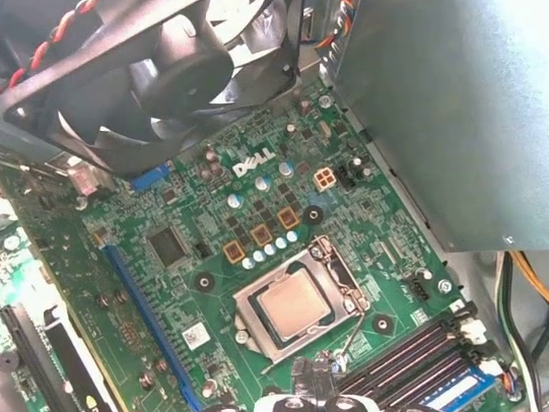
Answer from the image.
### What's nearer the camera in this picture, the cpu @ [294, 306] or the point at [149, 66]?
the point at [149, 66]

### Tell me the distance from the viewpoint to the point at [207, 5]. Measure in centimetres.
13 centimetres

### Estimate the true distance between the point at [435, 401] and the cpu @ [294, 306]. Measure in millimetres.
92 millimetres

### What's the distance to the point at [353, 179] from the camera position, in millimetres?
241 millimetres

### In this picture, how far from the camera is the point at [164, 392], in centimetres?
20 centimetres

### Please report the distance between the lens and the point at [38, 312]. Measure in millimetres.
233 millimetres

